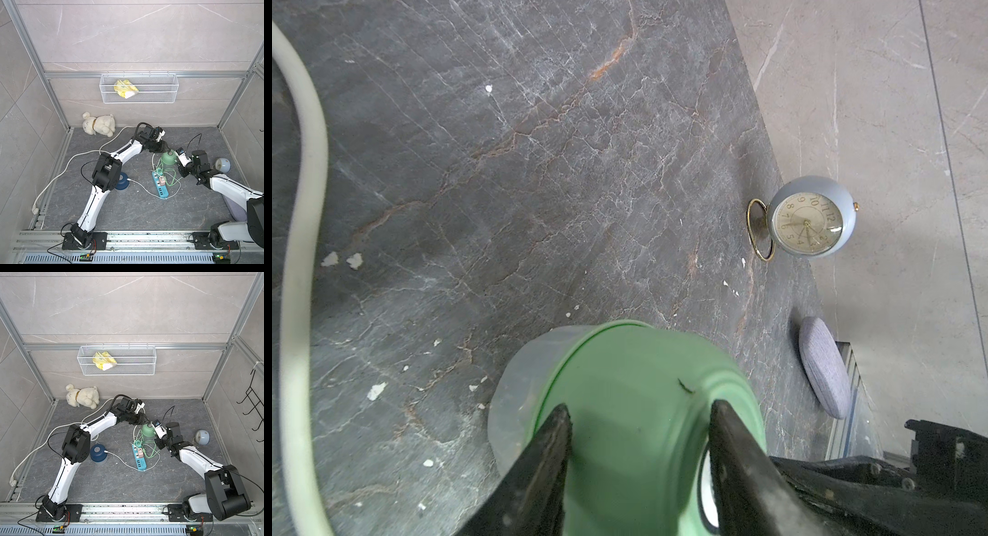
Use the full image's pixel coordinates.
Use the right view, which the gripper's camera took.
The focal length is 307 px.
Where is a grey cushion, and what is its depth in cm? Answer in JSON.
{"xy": [825, 369], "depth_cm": 39.9}
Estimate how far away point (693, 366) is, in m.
0.097
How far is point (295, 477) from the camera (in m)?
0.106
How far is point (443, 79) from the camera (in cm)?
15.8
